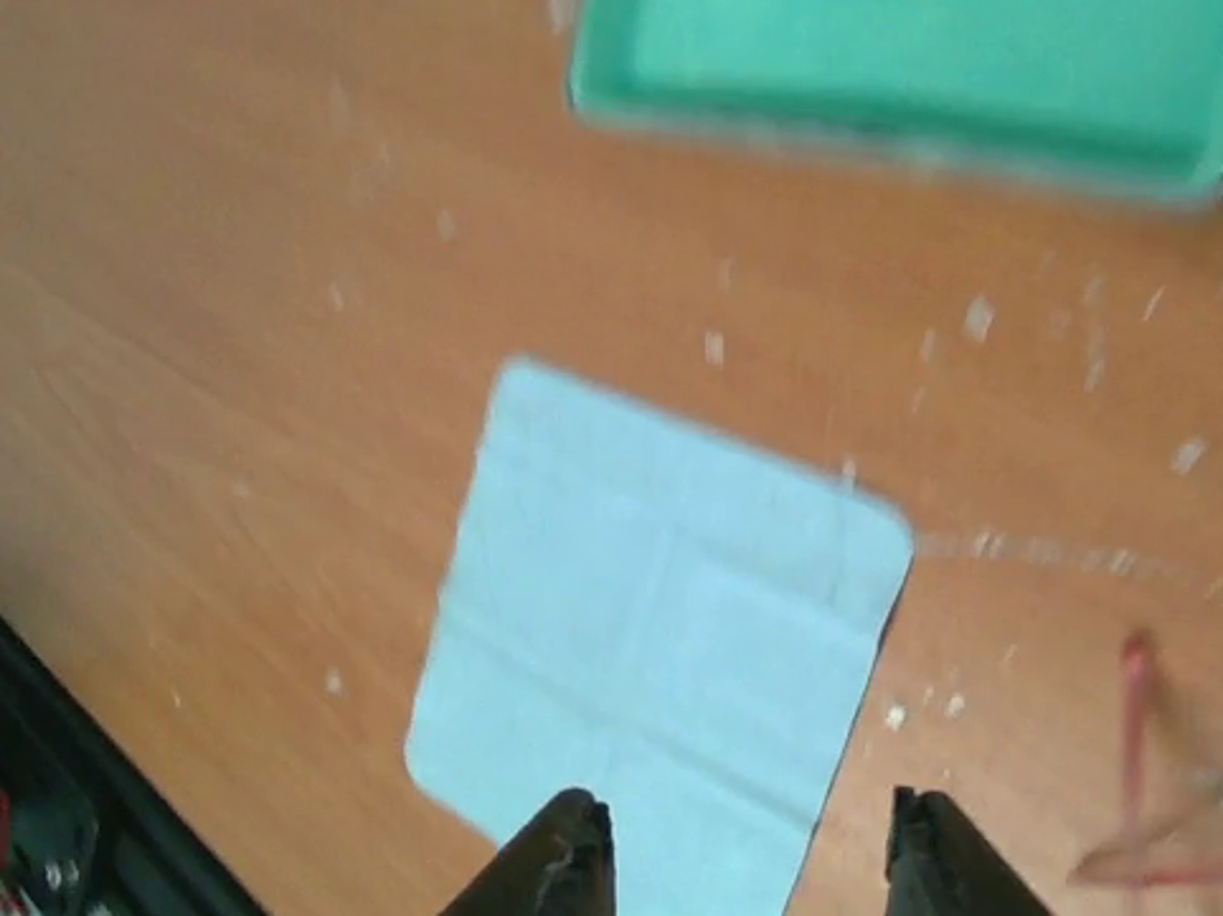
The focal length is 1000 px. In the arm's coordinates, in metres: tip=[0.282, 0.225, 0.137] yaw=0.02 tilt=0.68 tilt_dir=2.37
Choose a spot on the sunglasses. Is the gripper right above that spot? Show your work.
Sunglasses: pixel (1135, 744)
Where the gripper would land: (1066, 630)
Error right in the image ≈ 0.014 m
Error up in the image ≈ -0.022 m
Image right, in the arm's axes = (cos(yaw), sin(yaw)) = (cos(0.02), sin(0.02)) = (1.000, 0.020)
Image up, in the arm's axes = (-sin(yaw), cos(yaw)) = (-0.020, 1.000)
Move = error right × image right + error up × image up = 0.014 × (1.000, 0.020) + (-0.022) × (-0.020, 1.000) = (0.014, -0.022) m
Target = tip + move = (0.282, 0.225) + (0.014, -0.022) = (0.296, 0.203) m
Length of the move = √(0.014² + (-0.022)²) = 0.026 m
Lined up (within 0.02 m)? 0.026 ≥ 0.02, so no
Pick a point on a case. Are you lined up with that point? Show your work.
Case: pixel (945, 13)
Where the gripper would land: (1066, 630)
Error right in the image ≈ -0.024 m
Error up in the image ≈ 0.135 m
Image right, in the arm's axes = (cos(yaw), sin(yaw)) = (cos(0.02), sin(0.02)) = (1.000, 0.020)
Image up, in the arm's axes = (-sin(yaw), cos(yaw)) = (-0.020, 1.000)
Move = error right × image right + error up × image up = -0.024 × (1.000, 0.020) + 0.135 × (-0.020, 1.000) = (-0.027, 0.135) m
Target = tip + move = (0.282, 0.225) + (-0.027, 0.135) = (0.255, 0.360) m
Length of the move = √((-0.027)² + 0.135²) = 0.138 m
Lined up (within 0.02 m)? 0.138 ≥ 0.02, so no
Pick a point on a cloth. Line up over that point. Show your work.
Cloth: pixel (653, 648)
Where the gripper would land: (1066, 630)
Error right in the image ≈ -0.107 m
Error up in the image ≈ -0.012 m
Image right, in the arm's axes = (cos(yaw), sin(yaw)) = (cos(0.02), sin(0.02)) = (1.000, 0.020)
Image up, in the arm's axes = (-sin(yaw), cos(yaw)) = (-0.020, 1.000)
Move = error right × image right + error up × image up = -0.107 × (1.000, 0.020) + (-0.012) × (-0.020, 1.000) = (-0.107, -0.014) m
Target = tip + move = (0.282, 0.225) + (-0.107, -0.014) = (0.175, 0.211) m
Length of the move = √((-0.107)² + (-0.014)²) = 0.108 m
Already lined up (within 0.02 m)? 0.108 ≥ 0.02, so no
